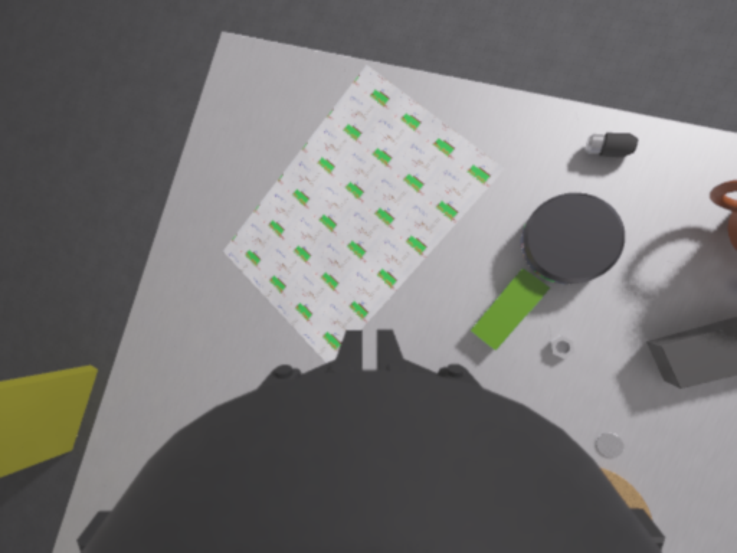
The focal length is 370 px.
Getting the fingertips onto the coin at (609, 444) requires moving two hundred twenty-nine millimetres right, one hundred ninety-six millimetres down and one hundred seventy-one millimetres forward.
In the wrist camera image, the vertical offset of the block at (697, 354) from the gripper's pointing line is ninety-five millimetres down.
Distance from the fingertips to the surface at (537, 331): three hundred four millimetres.
Getting the TCP in line with the sheet of paper at (359, 210) takes eleven millimetres left and one millimetre up.
To point right at the plug at (612, 144), I need to shift two hundred twenty-seven millimetres right and seventy-three millimetres up.
The left/right displacement of the block at (697, 354) relative to the tool tip is two hundred seventy-six millimetres right.
